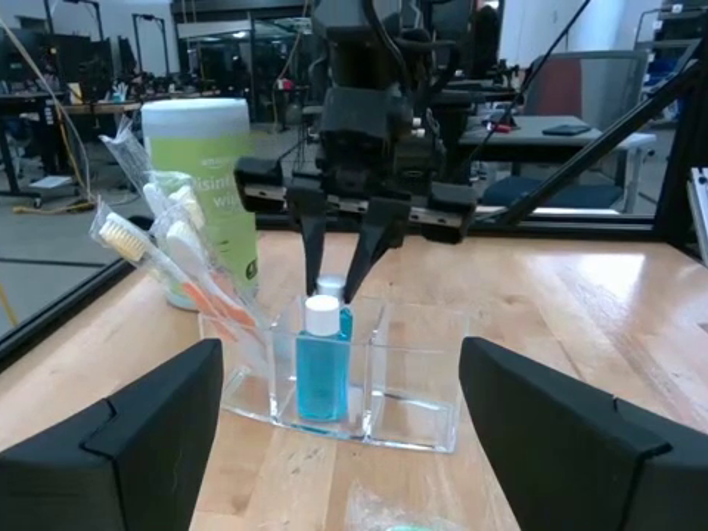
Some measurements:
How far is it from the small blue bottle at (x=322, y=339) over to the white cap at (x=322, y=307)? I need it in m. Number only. 0.021
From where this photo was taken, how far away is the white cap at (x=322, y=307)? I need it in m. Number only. 0.311
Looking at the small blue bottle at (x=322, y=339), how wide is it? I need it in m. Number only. 0.035
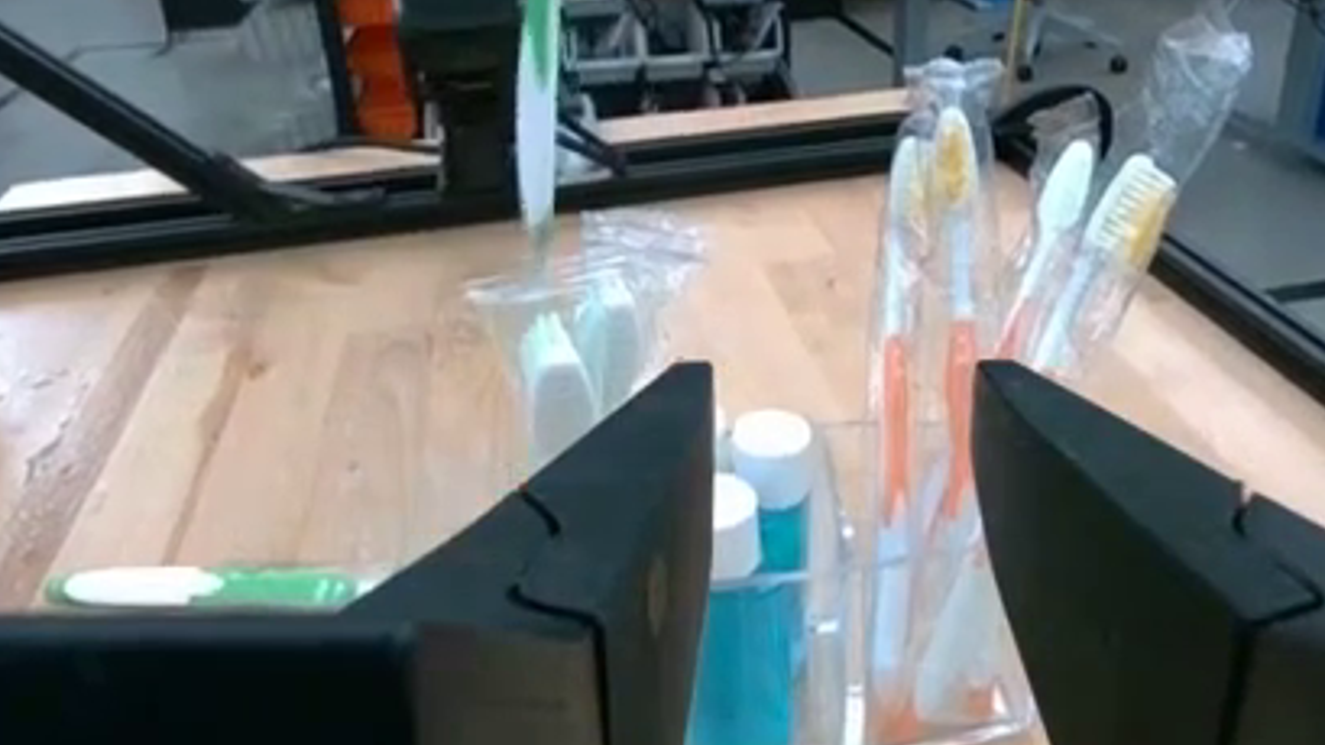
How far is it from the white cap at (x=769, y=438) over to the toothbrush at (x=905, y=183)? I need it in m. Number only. 0.096
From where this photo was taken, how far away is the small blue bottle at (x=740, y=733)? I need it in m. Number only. 0.303
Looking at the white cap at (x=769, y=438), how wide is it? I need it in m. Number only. 0.022
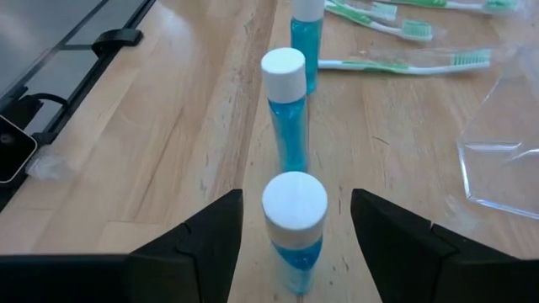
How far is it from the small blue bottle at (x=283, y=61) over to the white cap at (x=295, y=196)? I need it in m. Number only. 0.075
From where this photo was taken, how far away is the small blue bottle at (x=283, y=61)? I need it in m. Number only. 0.135
